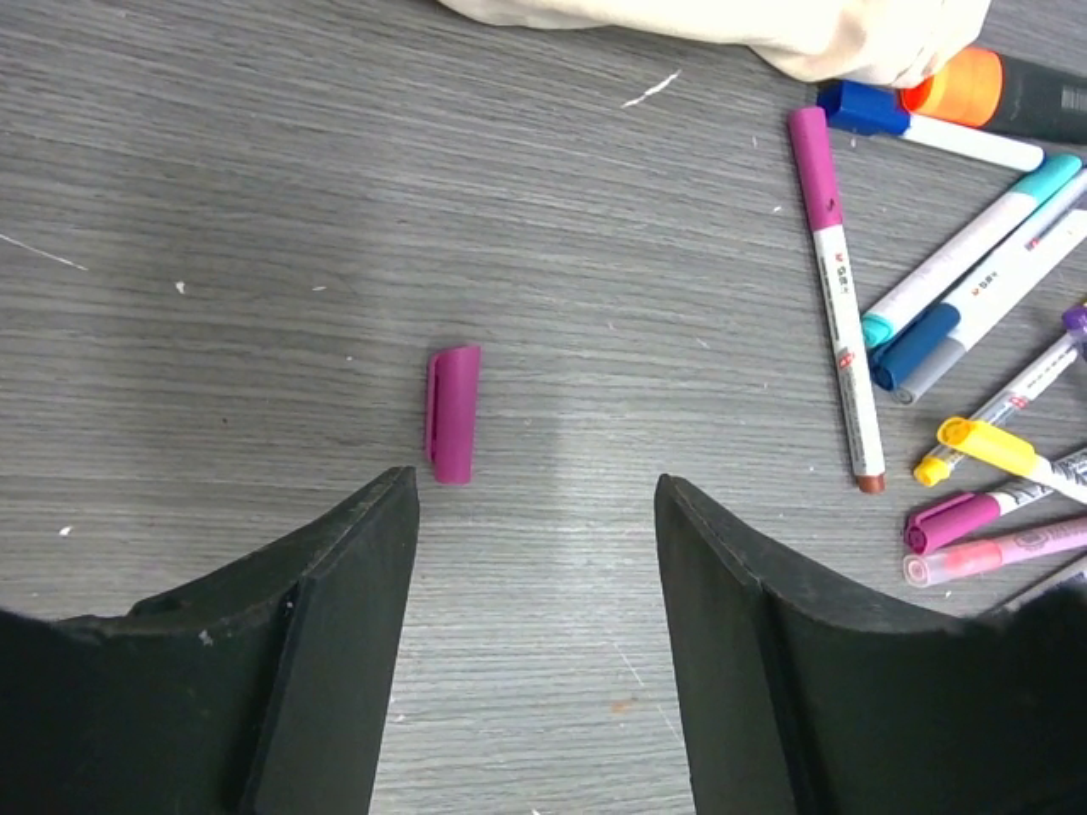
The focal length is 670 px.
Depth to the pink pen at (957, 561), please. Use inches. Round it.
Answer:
Estimated at 10 in.
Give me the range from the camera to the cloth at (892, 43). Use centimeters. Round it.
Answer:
It's about 21 cm away.
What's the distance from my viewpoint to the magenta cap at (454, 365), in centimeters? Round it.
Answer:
That's 20 cm.
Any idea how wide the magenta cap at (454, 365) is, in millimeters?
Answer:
15 mm wide.
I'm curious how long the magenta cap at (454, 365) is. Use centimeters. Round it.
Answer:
Best guess, 4 cm.
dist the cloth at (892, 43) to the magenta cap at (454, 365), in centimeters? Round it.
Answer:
Best guess: 17 cm.
